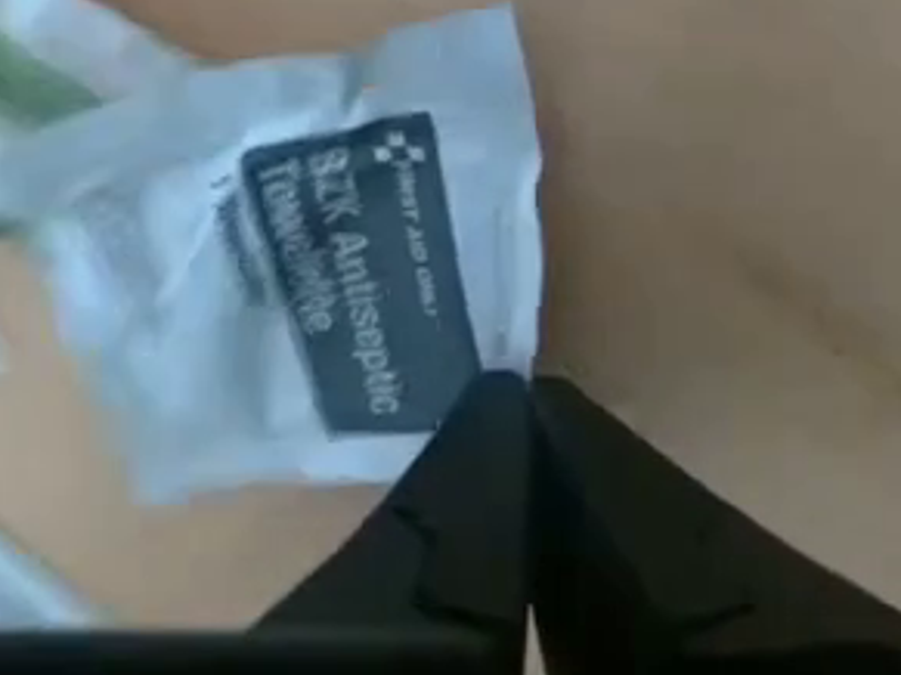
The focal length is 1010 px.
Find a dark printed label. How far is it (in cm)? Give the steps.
Position in the image: (351, 205)
Edges: (334, 134), (402, 432)
Apparent span = √((402 - 334)² + (432 - 134)²) = 306 px
Physical span ≈ 3.4 cm
Distance from the camera = focal length × physical span / apparent span = 1010 × 3.4 / 306 = 11.2 cm
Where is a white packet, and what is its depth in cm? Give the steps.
Position in the image: (283, 212)
Edges: (250, 63), (342, 480)
Apparent span = √((342 - 250)² + (480 - 63)²) = 427 px
Physical span ≈ 4.8 cm
Distance from the camera = focal length × physical span / apparent span = 1010 × 4.8 / 427 = 11.4 cm
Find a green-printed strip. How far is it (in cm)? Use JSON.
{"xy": [13, 85], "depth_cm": 11.1}
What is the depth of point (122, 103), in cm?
10.8
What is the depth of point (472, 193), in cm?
10.1
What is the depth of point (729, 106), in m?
0.094
